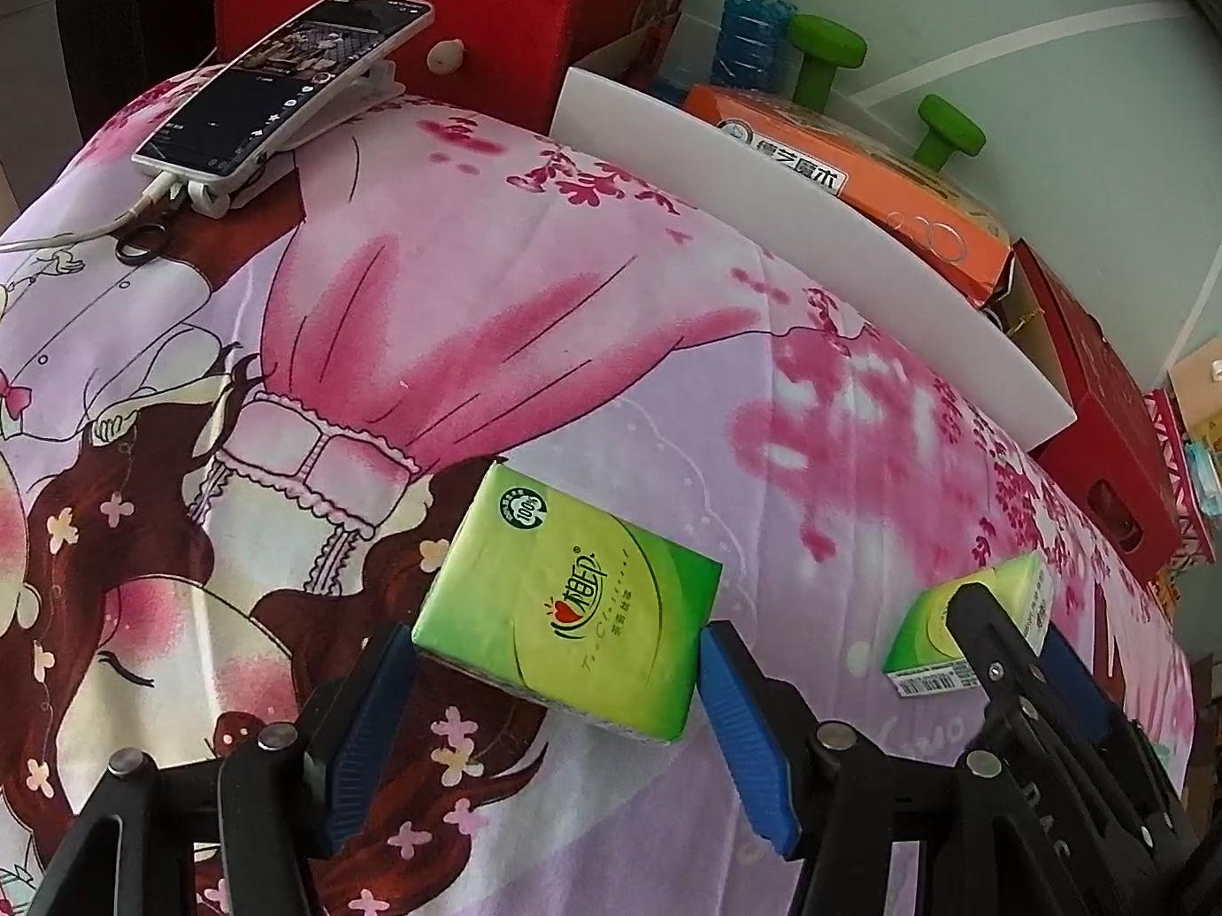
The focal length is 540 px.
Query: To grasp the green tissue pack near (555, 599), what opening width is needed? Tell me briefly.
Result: The green tissue pack near (555, 599) measures 62 mm across.
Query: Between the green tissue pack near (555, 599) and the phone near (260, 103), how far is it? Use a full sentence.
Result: The direct distance between the phone near (260, 103) and the green tissue pack near (555, 599) works out to 244 mm.
